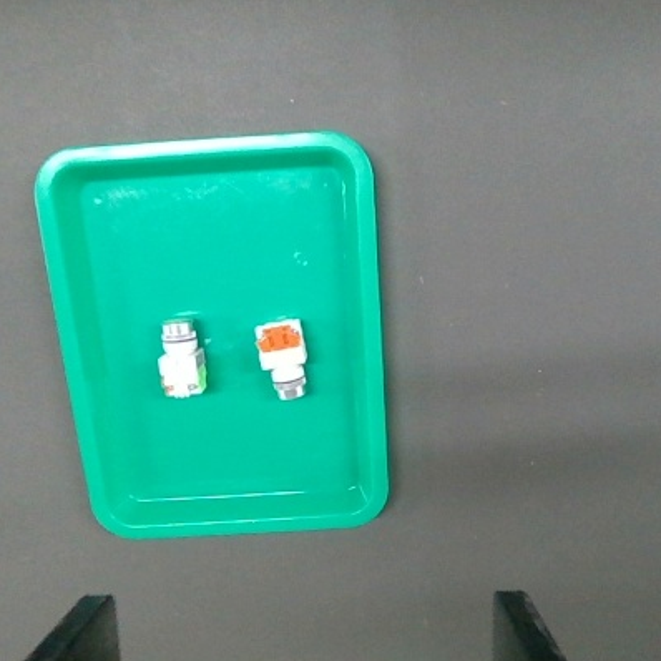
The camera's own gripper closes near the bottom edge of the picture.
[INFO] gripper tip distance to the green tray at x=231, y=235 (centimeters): 42.3
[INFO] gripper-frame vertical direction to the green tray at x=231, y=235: up
